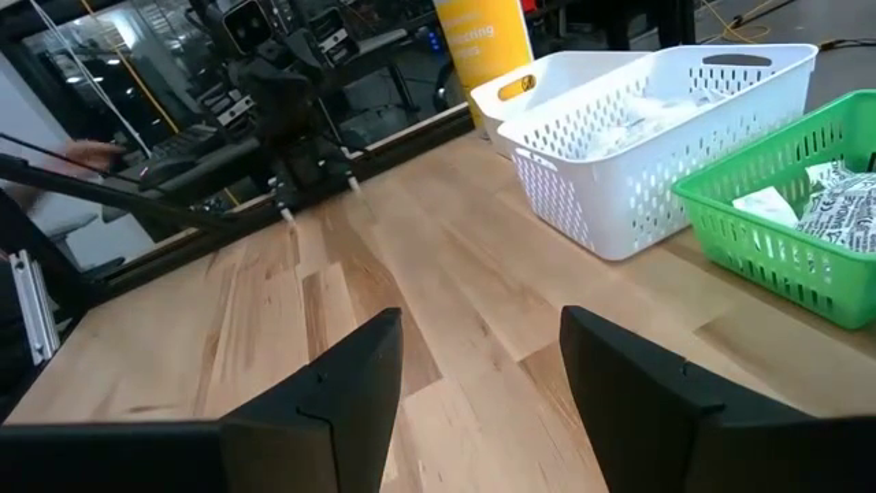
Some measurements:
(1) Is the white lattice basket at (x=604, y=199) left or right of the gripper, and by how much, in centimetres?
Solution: That's 8.9 cm right.
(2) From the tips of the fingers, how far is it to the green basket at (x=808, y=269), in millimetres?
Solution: The green basket at (x=808, y=269) is 191 mm away.
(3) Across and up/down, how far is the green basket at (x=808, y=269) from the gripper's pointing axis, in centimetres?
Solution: Shift 16.1 cm right and 2.8 cm down.
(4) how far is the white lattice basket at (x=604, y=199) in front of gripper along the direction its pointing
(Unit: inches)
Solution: Around 7.1 in forward.
